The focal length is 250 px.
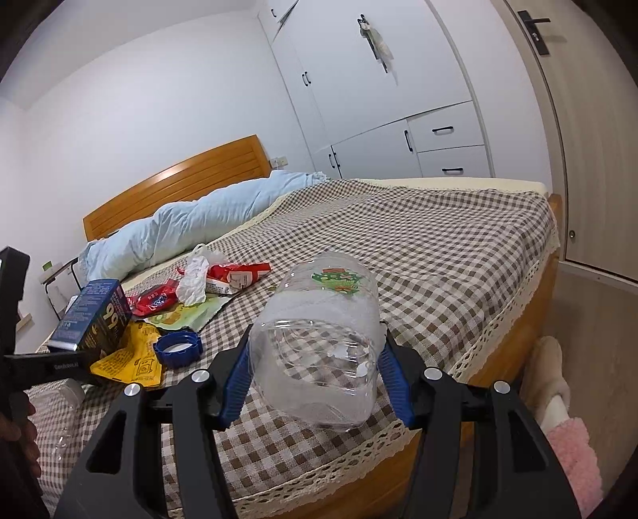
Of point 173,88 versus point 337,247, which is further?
point 173,88

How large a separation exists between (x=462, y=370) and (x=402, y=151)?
136.1cm

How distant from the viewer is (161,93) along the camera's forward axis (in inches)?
58.74

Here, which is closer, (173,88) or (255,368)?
(255,368)

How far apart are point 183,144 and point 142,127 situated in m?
0.463

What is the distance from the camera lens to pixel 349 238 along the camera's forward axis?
0.398 metres

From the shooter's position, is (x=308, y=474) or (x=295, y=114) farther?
(x=295, y=114)

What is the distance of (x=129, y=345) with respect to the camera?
225 millimetres

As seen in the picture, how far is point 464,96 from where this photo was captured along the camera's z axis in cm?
72.7

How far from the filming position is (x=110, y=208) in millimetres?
1480

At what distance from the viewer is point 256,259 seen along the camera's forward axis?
0.459 metres

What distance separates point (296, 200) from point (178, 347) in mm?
745

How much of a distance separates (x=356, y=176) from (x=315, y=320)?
5.956 ft

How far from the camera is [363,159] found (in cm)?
157.9

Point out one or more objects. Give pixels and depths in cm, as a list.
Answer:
- green label (339, 280): 11.5 cm

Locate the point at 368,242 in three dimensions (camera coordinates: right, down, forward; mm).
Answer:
(75, -33, 357)

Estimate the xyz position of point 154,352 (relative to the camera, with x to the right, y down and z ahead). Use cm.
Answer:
(-16.2, 8.8, 19.5)

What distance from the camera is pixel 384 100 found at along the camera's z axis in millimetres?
1126
